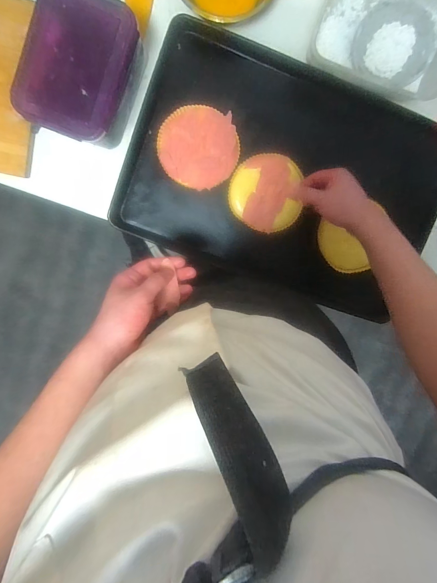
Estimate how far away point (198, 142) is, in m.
0.572
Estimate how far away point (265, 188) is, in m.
0.595
